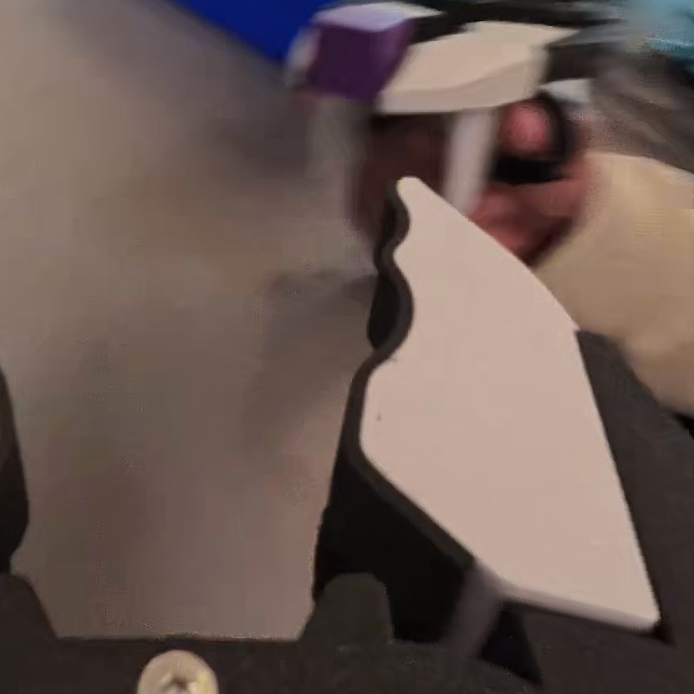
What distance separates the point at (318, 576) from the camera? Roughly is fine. 24 centimetres
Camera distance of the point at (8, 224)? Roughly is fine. 26 centimetres
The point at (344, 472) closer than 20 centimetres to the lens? Yep
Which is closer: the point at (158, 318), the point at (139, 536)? The point at (139, 536)
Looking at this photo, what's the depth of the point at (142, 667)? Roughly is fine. 5 centimetres
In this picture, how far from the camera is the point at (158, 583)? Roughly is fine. 21 centimetres
